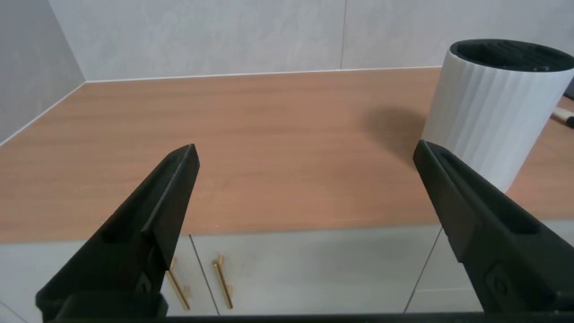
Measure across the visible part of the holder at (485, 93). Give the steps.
Real size ~ 15.4 cm
Endpoints: (442, 68), (543, 127)
Size in the image = sqrt((543 - 442)**2 + (127 - 68)**2) = 117 px
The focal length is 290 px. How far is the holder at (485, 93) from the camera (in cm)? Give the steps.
Depth = focal length * real size / size in the image = 290 * 15.4 / 117 = 38.2 cm
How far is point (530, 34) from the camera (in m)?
0.879
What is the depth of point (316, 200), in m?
0.462
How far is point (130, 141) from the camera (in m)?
0.612
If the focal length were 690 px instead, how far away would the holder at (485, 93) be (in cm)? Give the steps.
Depth = focal length * real size / size in the image = 690 * 15.4 / 117 = 90.8 cm
